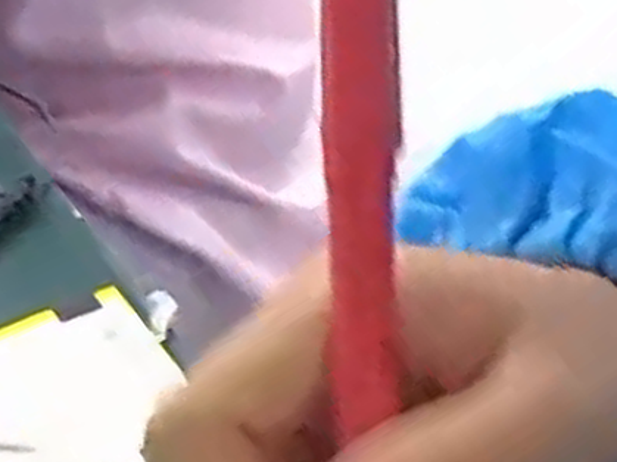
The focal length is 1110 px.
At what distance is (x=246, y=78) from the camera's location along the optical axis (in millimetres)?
765

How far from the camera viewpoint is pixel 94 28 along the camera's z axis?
0.693m

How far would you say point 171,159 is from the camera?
74.5 cm

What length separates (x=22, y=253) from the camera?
359 millimetres

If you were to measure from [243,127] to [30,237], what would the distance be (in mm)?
401

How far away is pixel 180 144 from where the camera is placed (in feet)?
2.419

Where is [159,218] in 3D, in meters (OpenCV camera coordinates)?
(-0.098, -0.007, 0.745)

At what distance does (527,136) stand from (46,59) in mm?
497

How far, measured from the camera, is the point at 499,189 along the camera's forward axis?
23.3 cm

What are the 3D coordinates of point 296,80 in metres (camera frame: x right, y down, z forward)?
(-0.008, -0.105, 0.791)

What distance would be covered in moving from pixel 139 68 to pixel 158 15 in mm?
35

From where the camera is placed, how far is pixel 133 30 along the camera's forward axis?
0.712 meters

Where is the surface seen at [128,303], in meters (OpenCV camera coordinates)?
(-0.053, 0.022, 0.331)

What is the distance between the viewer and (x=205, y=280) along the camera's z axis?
30.03 inches

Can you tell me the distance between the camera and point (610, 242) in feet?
0.707
